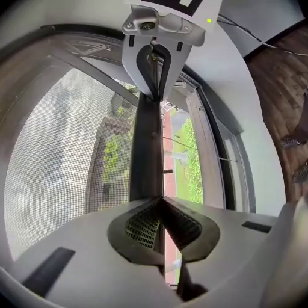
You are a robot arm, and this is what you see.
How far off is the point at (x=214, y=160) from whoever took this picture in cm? about 27.2 centimeters
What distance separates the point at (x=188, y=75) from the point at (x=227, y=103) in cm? about 36.3 centimeters
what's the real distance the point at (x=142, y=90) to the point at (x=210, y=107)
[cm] about 34.1 centimeters
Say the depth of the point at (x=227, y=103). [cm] about 47.0 centimeters
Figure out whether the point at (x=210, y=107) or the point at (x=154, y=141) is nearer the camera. the point at (x=154, y=141)
